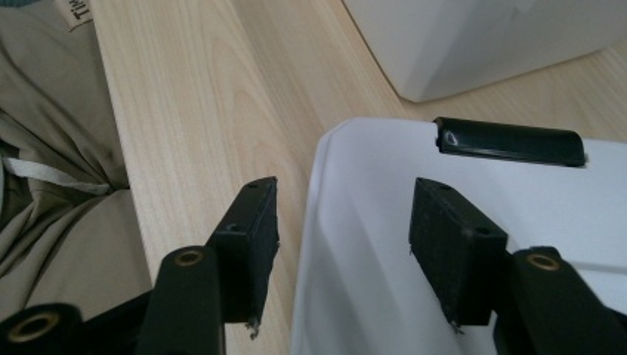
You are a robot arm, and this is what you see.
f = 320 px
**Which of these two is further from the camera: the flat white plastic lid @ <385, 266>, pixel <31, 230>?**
pixel <31, 230>

